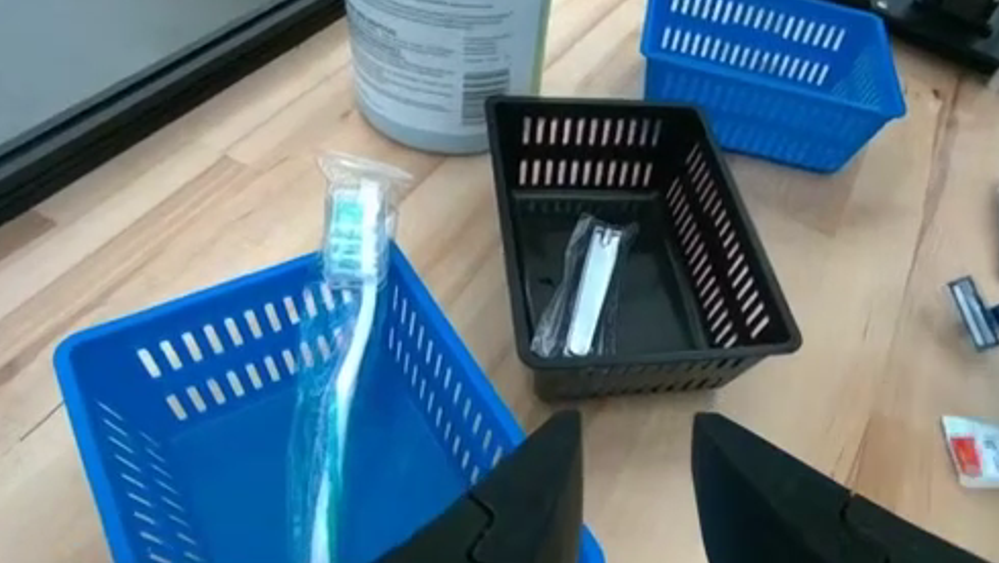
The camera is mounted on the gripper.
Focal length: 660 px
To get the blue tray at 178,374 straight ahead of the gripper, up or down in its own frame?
Down
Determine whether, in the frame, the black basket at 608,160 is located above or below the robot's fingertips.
Above
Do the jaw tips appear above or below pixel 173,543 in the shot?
Above
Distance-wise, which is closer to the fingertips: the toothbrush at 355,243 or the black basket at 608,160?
The toothbrush
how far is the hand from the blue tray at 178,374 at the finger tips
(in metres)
0.200 m
